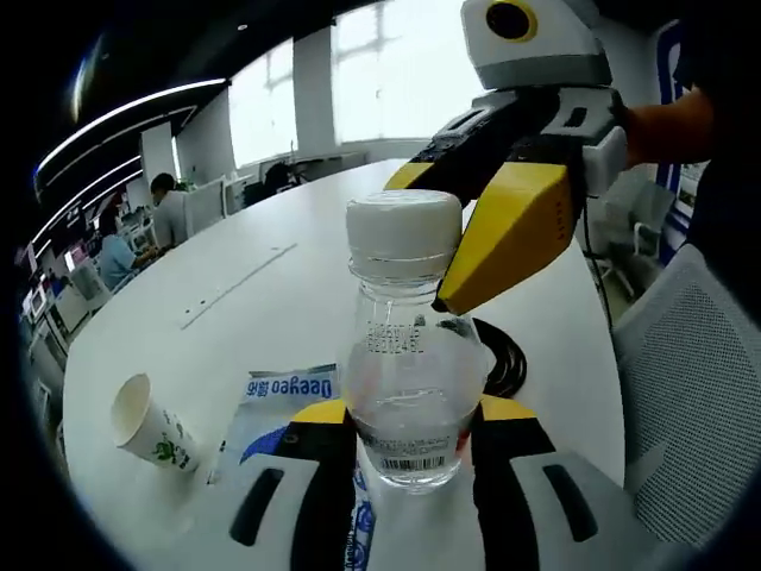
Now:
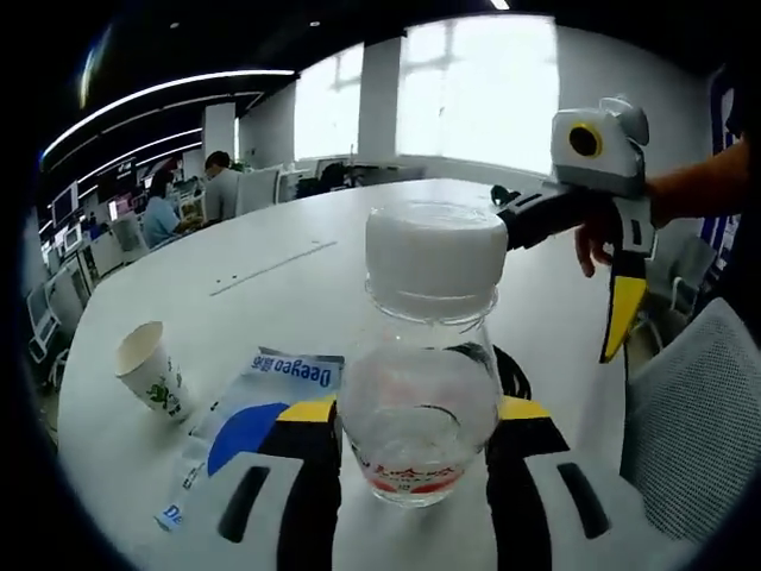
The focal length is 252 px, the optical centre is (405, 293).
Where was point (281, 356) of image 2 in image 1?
[274, 376]
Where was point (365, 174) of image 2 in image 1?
[308, 169]
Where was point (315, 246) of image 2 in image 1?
[276, 253]
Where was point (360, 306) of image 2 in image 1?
[338, 305]
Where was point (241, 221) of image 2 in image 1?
[196, 242]
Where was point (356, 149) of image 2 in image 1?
[296, 145]
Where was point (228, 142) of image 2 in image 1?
[169, 163]
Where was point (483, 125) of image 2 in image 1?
[421, 101]
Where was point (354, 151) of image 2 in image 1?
[295, 148]
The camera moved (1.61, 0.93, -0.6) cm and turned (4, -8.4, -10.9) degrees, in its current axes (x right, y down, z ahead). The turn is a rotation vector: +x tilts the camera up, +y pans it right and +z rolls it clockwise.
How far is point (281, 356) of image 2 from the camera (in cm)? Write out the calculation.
In image 1: (274, 376)
Lens distortion: too large to triangulate
Depth by eye ~ 21.9 cm
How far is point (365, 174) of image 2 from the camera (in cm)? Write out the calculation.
In image 1: (308, 169)
Lens distortion: too large to triangulate
Depth by eye ~ 249.7 cm
